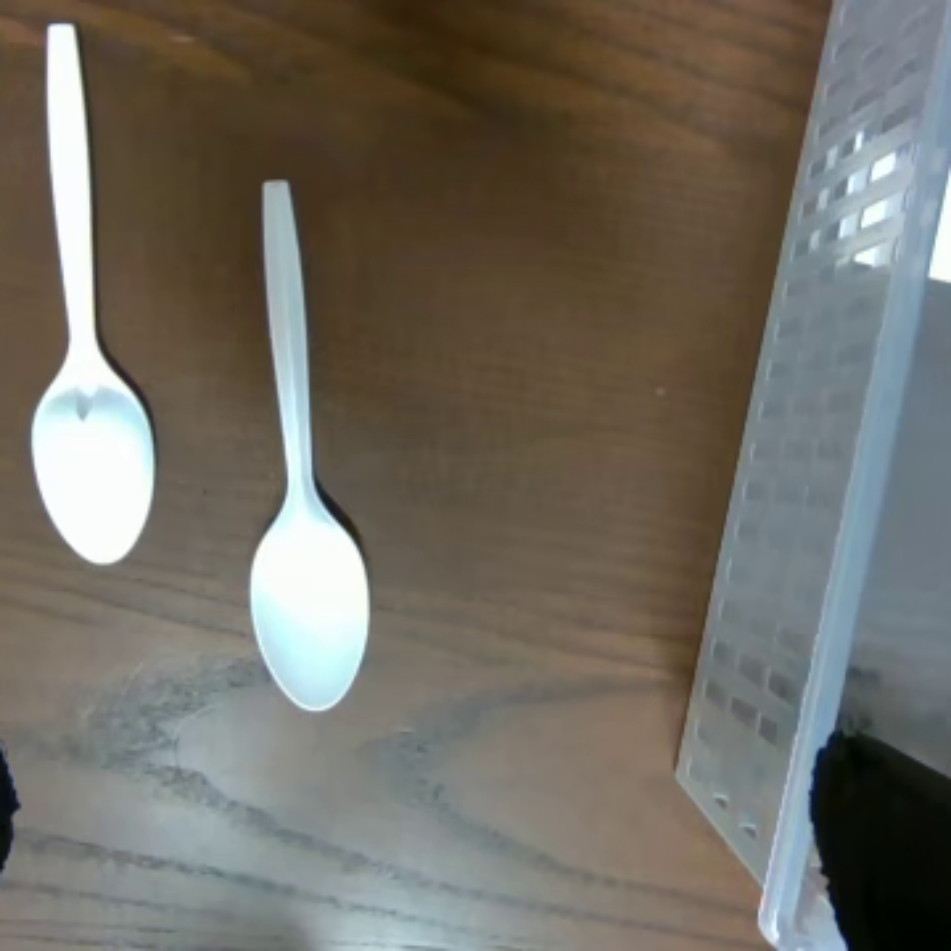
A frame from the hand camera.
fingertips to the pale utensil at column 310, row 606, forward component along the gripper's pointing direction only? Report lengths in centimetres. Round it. The pale utensil at column 310, row 606: 16 centimetres.
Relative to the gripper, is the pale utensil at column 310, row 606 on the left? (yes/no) yes
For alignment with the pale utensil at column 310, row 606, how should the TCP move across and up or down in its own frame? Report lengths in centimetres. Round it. It's 3 centimetres to the left and 9 centimetres down.
